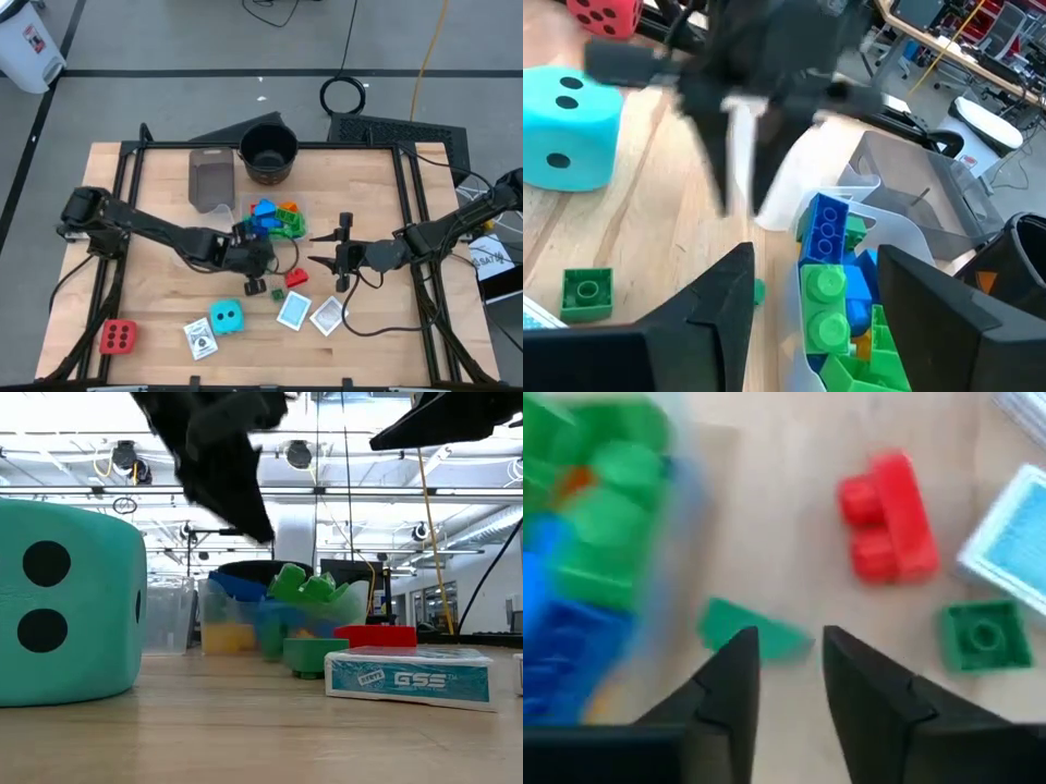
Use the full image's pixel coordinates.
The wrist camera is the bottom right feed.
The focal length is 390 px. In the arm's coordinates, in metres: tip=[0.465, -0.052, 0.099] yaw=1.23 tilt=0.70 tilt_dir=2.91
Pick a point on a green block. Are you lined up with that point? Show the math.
Green block: at (776, 639)
Where the gripper would land, going straight down: (789, 672)
Error right in the picture ≈ -0.006 m
Error up in the picture ≈ 0.017 m
Picture right, in the arm's axes = (cos(yaw), sin(yaw)) = (cos(1.23), sin(1.23)) = (0.334, 0.942)
Picture up, in the arm's axes = (-sin(yaw), cos(yaw)) = (-0.942, 0.334)
Move = error right × picture right + error up × picture up = -0.006 × (0.334, 0.942) + 0.017 × (-0.942, 0.334) = (-0.018, 0.000) m
Goal = tip + move = (0.465, -0.052) + (-0.018, 0.000) = (0.447, -0.052) m
Length of the move = √((-0.018)² + 0.000²) = 0.018 m
Lined up (within 0.02 m)? 0.018 < 0.02, so yes
